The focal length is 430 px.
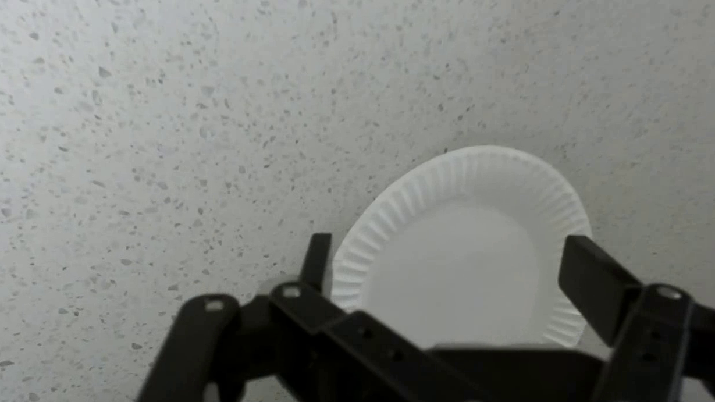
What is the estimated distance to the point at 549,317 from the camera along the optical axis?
0.333m

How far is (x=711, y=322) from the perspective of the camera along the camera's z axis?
0.110 meters

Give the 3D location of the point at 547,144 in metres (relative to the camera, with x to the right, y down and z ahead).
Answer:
(0.133, -0.040, 0.297)

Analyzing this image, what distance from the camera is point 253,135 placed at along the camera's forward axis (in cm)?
22.5

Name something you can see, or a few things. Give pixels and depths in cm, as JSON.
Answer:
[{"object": "plate", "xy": [467, 269], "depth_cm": 29.6}]

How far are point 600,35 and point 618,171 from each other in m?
0.105

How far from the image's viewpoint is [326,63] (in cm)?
22.9

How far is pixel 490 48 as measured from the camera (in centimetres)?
26.2

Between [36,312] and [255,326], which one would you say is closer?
[255,326]

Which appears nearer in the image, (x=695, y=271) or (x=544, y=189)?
(x=544, y=189)

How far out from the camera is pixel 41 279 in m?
0.208

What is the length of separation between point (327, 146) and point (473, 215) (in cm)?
11.2

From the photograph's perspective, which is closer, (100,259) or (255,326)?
(255,326)

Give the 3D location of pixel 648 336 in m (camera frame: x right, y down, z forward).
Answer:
(0.062, 0.029, 0.089)

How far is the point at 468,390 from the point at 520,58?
24.9cm

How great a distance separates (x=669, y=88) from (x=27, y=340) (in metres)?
0.446

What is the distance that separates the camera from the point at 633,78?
1.015 feet

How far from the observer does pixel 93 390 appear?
23.1 cm
